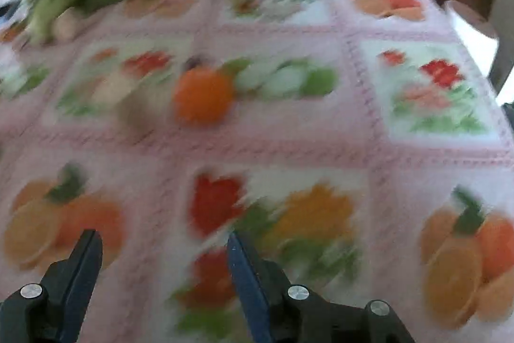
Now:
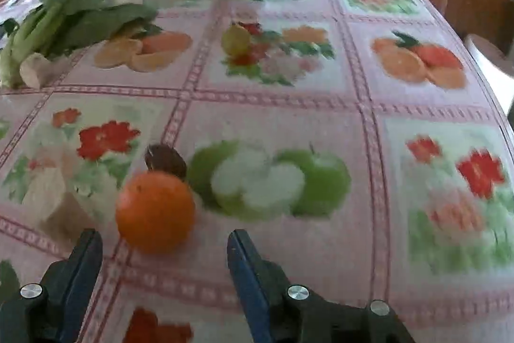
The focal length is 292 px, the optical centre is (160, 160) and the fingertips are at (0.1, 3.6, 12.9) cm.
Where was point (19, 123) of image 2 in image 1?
[59, 64]
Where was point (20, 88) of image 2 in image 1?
[52, 42]
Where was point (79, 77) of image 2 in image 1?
[109, 27]
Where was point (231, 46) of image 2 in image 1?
out of view
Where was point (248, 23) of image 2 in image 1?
out of view
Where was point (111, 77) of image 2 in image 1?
[137, 25]
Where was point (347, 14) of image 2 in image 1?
out of view
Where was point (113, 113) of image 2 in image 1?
[148, 47]
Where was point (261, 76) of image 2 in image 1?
[260, 16]
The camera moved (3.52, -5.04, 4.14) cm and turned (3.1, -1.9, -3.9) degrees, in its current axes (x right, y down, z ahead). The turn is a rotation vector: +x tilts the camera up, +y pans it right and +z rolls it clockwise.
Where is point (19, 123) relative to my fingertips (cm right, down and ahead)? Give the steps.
In image 1: (59, 64)
Lens distortion: too large to triangulate
Depth by eye ~ 21.9 cm
Right of the camera ~ -11.7 cm
Down from the camera ~ -3.1 cm
Offset = (right, down, depth) - fingertips = (-11.7, -3.1, 21.9) - (0.1, 3.6, 12.9) = (-11.8, -6.7, 9.0) cm
Between the fingers? no
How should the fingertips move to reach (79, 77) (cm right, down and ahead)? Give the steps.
In image 1: (109, 27)
Lens distortion: large, but it mostly cancels out here
Corrected for the turn = (109, 27) rotated by (-3.1, 1.9, 3.9) degrees = (128, 43)
Disparity in x = 128 - 79 = 49 px
Pixels from centre = 128 - 160 = -32 px
Depth = (focal length * move right - pixels from centre * move ahead) / disparity = (292 * 3.52 - (-32) * 4.14) / 49 = (1027.84 - (-132.48)) / 49 = 1160.32 / 49 = 23.7 cm
Right of the camera ~ -7.0 cm
Down from the camera ~ -7.1 cm
Offset = (right, down, depth) - fingertips = (-7.0, -7.1, 23.7) - (0.1, 3.6, 12.9) = (-7.1, -10.7, 10.8) cm
Between the fingers? no
